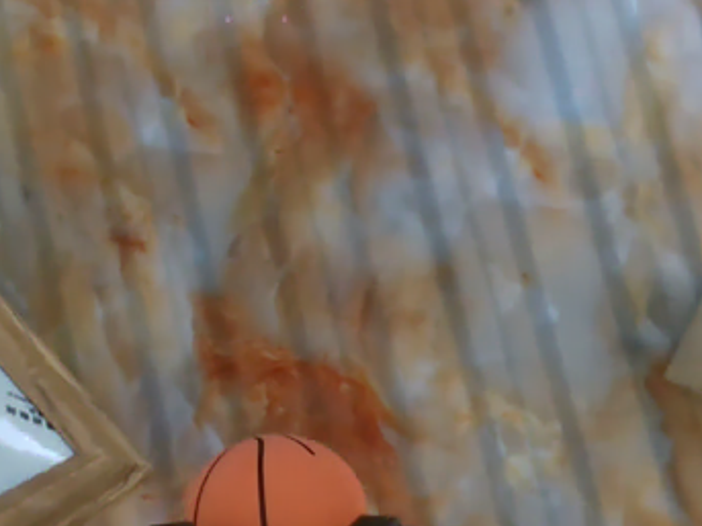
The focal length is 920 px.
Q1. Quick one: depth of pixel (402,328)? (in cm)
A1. Around 47 cm.

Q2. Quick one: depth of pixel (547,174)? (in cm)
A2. Around 48 cm.

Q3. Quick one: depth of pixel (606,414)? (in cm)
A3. Around 47 cm.

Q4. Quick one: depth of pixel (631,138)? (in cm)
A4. Around 49 cm.

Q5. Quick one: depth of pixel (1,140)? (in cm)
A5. Around 49 cm.

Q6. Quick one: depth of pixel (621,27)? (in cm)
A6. Around 50 cm.

